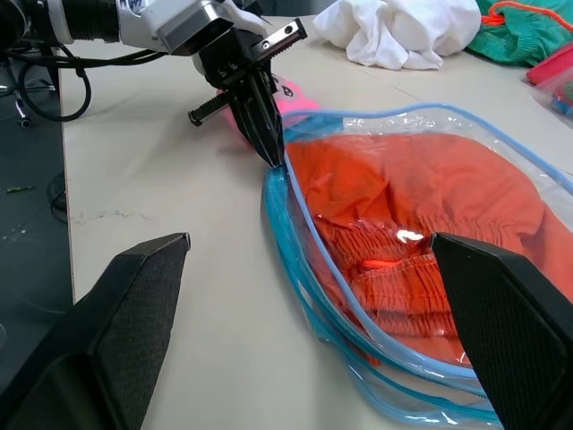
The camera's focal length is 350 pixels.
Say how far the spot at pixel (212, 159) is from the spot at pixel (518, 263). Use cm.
27.9
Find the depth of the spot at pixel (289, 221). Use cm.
23.4
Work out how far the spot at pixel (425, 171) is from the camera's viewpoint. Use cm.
25.9
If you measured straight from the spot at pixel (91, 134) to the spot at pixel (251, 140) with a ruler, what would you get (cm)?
18.8
